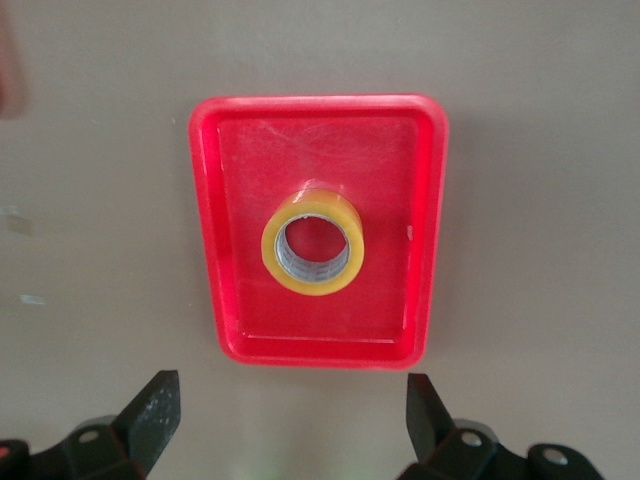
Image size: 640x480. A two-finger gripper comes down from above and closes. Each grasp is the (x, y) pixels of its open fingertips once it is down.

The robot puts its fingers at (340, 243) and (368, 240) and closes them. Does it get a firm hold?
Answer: Yes

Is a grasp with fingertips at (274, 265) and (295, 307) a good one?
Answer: No

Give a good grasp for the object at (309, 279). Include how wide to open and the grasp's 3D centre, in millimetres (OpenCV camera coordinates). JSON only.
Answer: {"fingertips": [[258, 224], [294, 233]], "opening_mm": 42, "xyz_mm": [-53, -14, 448]}

